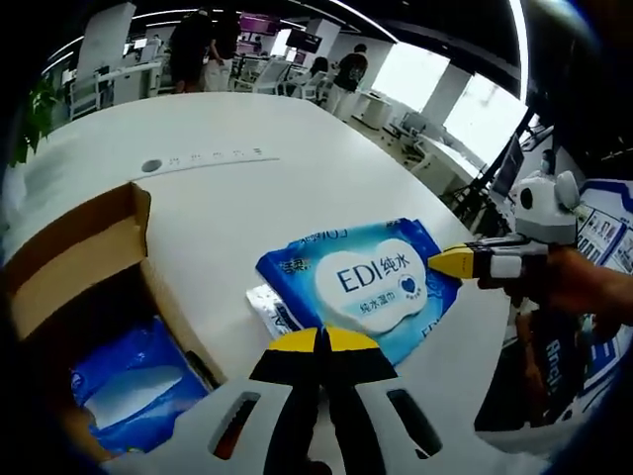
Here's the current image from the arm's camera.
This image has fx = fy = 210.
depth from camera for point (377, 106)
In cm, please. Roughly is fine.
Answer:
375 centimeters
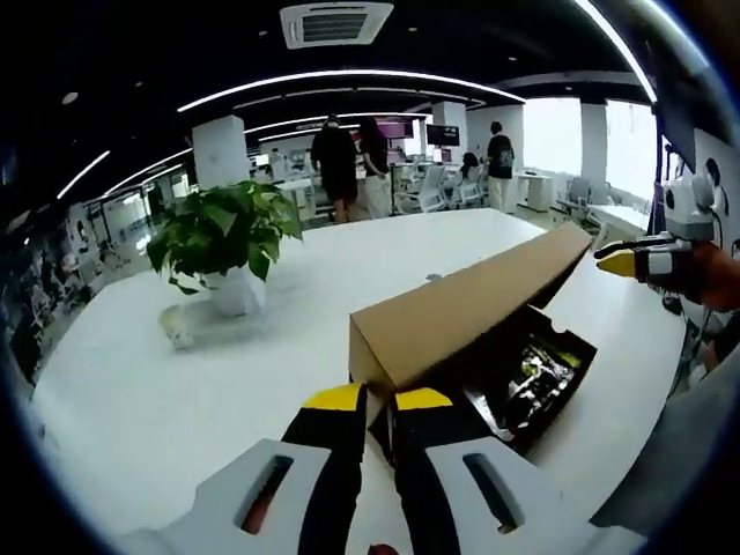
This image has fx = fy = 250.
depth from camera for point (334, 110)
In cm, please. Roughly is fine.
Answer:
510 centimeters
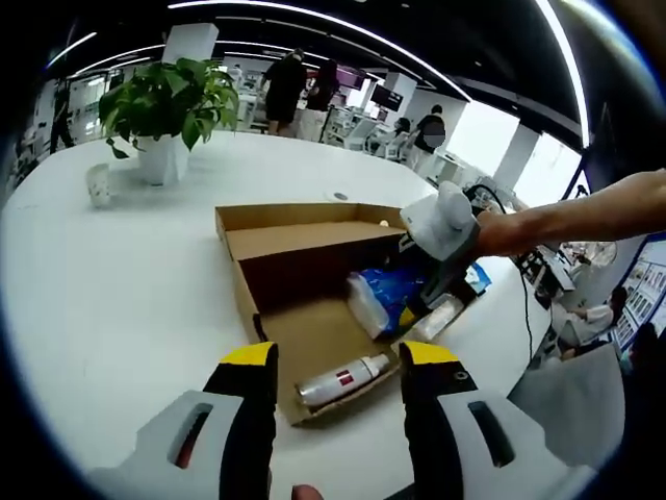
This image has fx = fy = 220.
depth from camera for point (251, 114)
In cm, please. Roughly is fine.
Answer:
245 centimeters
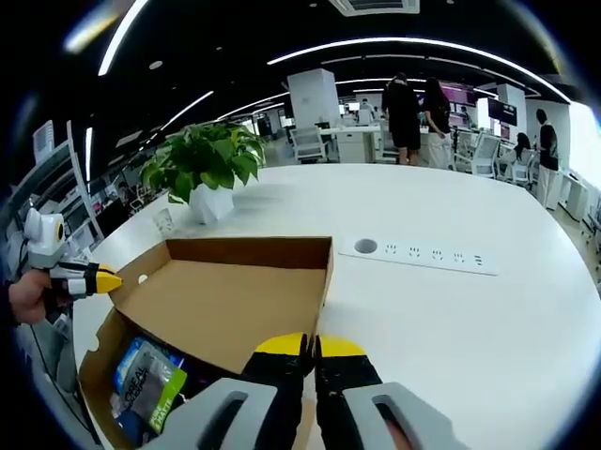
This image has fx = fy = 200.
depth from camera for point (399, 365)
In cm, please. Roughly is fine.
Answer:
17 centimeters
